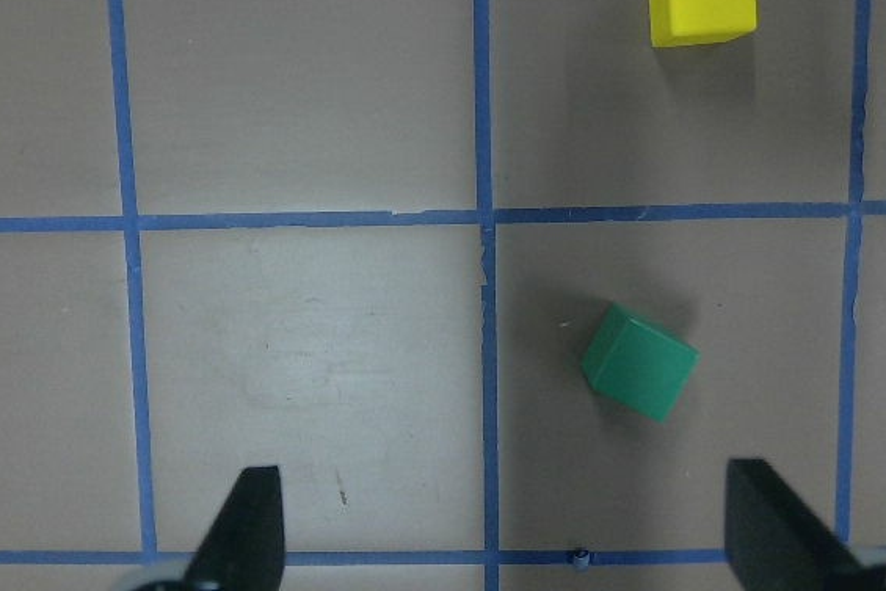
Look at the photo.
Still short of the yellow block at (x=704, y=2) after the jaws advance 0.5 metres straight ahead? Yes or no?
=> no
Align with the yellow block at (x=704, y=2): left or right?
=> I'm going with right.
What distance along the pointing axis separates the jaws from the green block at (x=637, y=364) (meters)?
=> Estimated 0.269 metres.
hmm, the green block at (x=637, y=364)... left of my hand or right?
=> Right, no doubt.
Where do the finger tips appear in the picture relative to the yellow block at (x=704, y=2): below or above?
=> In the picture, the finger tips are below the yellow block at (x=704, y=2).
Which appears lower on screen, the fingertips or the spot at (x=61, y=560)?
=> The spot at (x=61, y=560) is lower in the image.
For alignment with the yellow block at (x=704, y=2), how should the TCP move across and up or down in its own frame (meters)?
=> It's 0.136 metres to the right and 0.151 metres up in the gripper's frame.
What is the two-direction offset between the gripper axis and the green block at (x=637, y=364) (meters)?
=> In the end effector's frame, pointing the fingers straight at the green block at (x=637, y=364) calls for a shift of 0.102 metres to the right and 0.061 metres down.
